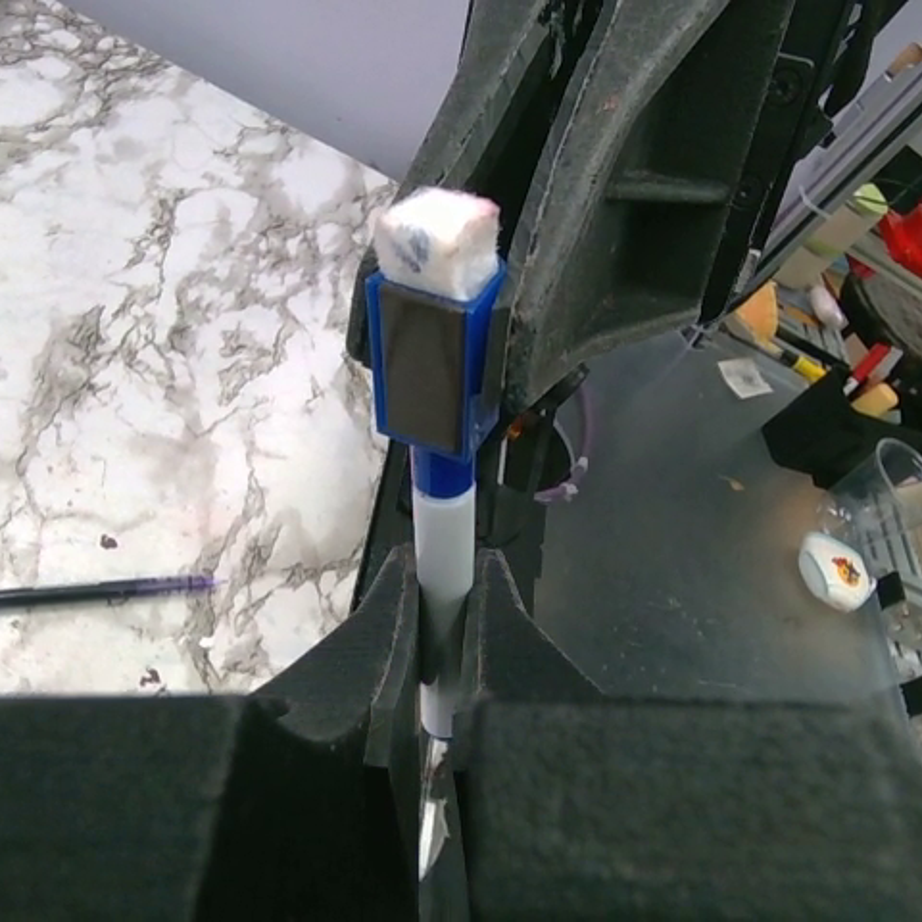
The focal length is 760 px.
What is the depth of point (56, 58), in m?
0.58
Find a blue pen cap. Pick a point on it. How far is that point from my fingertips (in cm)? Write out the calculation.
Where the fingertips would meet: at (452, 566), depth: about 14.9 cm
Blue pen cap: at (427, 337), depth: about 8.5 cm
Forward = object depth - fingertip depth = 8.5 - 14.9 = -6.4 cm
Right of the fingertips: about 0.0 cm
Down from the fingertips: about -3.4 cm
Straight-line distance = sqrt(forward^2 + right^2 + down^2) = sqrt((-6.4)^2 + 0.0^2 + (-3.4)^2) = 7.2 cm
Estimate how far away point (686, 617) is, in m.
0.59
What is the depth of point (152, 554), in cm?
41.5
